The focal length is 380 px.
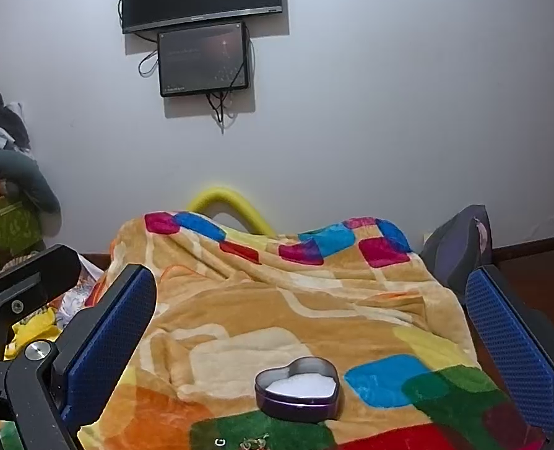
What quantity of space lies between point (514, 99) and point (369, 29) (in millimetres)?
800

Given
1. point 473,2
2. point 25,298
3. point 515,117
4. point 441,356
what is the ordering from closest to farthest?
point 25,298
point 441,356
point 473,2
point 515,117

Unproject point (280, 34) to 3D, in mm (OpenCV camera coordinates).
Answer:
(4, -806, 1487)

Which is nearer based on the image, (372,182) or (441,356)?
(441,356)

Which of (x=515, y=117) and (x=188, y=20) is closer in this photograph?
(x=188, y=20)

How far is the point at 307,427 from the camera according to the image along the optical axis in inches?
15.04

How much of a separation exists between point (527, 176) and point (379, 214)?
2.699 ft

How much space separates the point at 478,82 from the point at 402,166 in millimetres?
548

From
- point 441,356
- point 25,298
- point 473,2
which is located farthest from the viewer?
point 473,2

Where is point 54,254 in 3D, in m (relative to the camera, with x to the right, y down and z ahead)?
(-0.090, 0.015, 0.137)

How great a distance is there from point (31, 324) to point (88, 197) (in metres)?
1.21

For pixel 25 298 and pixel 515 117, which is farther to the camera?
pixel 515 117

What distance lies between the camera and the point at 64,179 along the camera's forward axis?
1.75 m

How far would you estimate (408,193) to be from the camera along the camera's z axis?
1693mm

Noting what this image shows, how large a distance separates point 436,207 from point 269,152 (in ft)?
2.72

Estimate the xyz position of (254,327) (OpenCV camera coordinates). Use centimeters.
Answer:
(-3.7, 15.9, 58.1)

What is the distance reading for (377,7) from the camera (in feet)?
4.66

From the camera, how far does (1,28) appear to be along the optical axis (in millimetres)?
1502

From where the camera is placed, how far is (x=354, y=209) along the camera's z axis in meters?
1.73

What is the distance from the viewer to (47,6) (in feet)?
4.81

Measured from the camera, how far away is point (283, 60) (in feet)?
5.00

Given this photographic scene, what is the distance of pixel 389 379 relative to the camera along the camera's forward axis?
0.45m

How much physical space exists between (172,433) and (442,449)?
0.894ft
